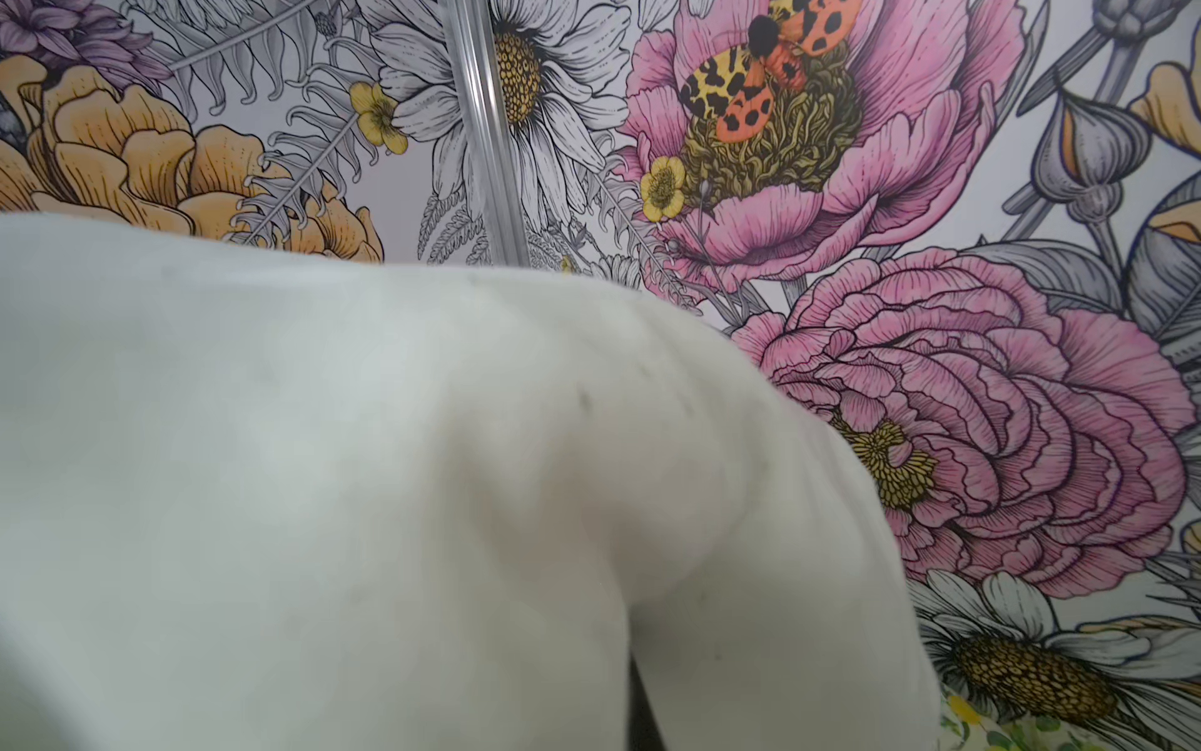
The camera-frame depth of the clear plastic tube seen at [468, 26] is 510 mm.
